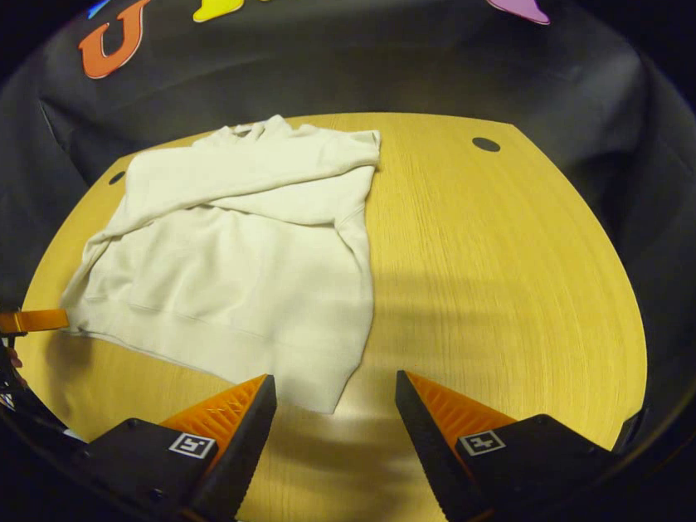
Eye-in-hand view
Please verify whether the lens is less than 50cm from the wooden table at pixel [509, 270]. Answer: Yes
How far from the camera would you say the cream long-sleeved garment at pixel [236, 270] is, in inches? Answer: 10.4in
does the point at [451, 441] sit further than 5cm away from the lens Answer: Yes
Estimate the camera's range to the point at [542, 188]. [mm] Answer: 333mm
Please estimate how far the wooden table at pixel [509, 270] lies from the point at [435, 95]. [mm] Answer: 445mm
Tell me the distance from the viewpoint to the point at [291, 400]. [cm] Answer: 18.5cm
